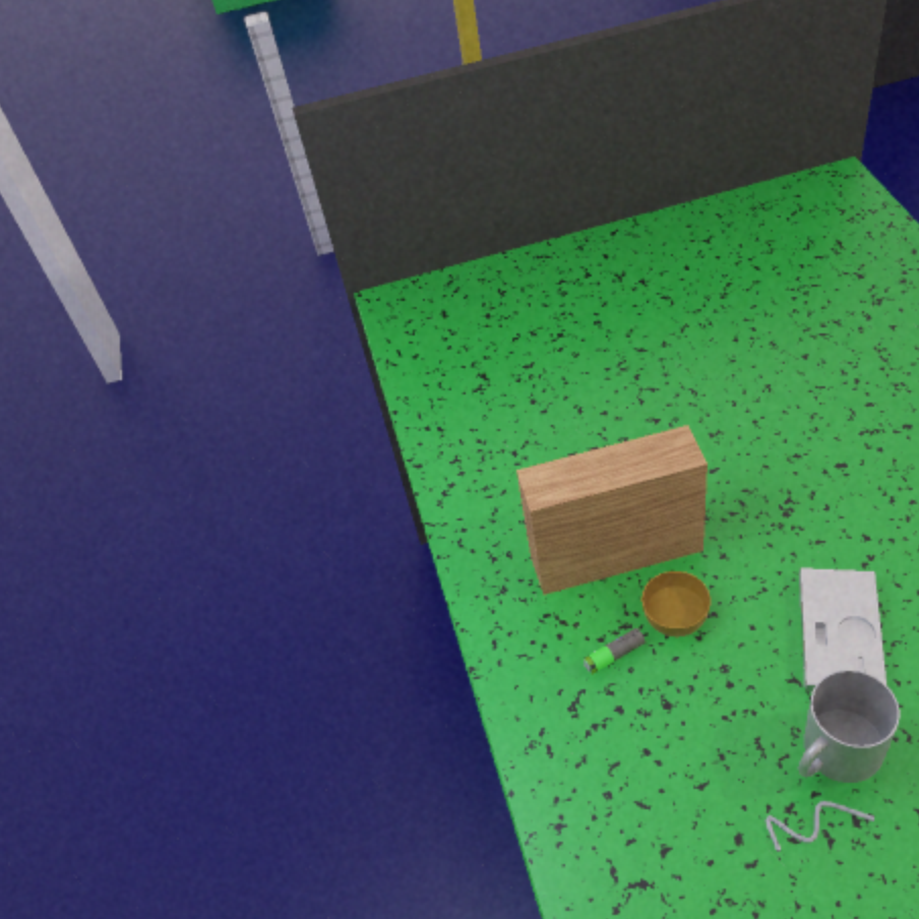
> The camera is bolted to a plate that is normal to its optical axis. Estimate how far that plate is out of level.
42 degrees
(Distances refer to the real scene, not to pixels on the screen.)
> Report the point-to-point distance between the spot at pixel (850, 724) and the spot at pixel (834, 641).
8.5 centimetres
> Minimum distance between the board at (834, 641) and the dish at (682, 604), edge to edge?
9.3 centimetres
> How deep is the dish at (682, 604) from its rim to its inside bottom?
2.2 centimetres
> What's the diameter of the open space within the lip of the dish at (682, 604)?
6.8 centimetres
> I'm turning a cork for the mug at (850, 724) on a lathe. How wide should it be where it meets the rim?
7.3 centimetres
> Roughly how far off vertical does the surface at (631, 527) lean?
0 degrees
